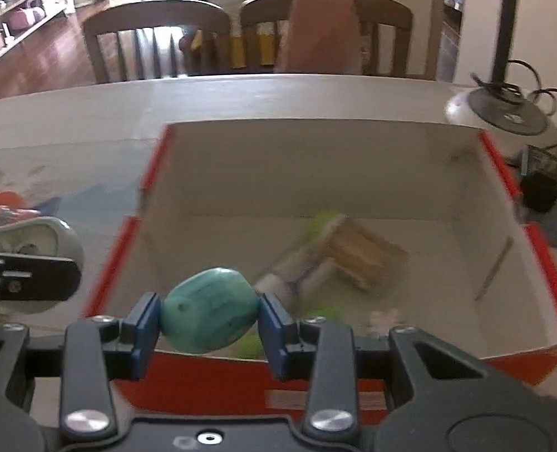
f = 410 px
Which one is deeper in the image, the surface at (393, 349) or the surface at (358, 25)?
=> the surface at (358, 25)
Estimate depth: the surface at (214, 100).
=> 58.3 cm
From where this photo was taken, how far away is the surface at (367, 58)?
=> 104.3 cm
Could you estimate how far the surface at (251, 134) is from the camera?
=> 34.3 cm
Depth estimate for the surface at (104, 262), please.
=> 36.9 cm
